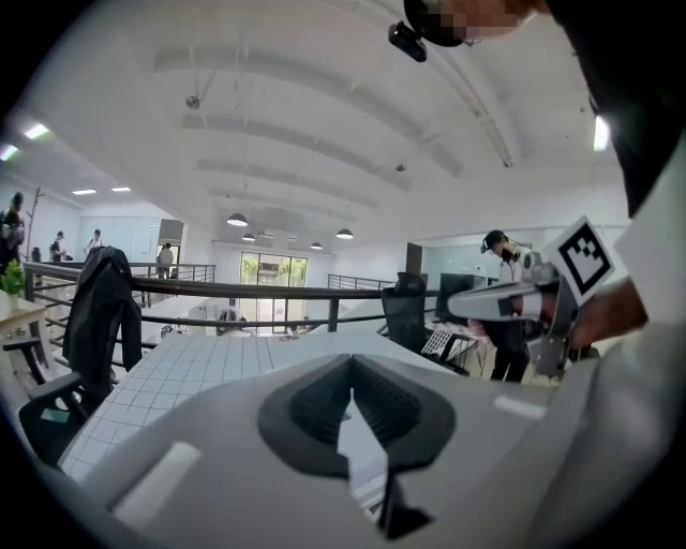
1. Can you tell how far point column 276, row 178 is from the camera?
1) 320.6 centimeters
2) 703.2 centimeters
1)
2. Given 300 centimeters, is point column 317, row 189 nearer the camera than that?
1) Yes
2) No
2)
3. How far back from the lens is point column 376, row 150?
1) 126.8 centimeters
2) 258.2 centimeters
2)
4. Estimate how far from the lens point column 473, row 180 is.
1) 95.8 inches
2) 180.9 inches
1)
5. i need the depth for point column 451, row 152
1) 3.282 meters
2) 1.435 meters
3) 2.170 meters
3)
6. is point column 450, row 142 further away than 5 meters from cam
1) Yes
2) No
2)
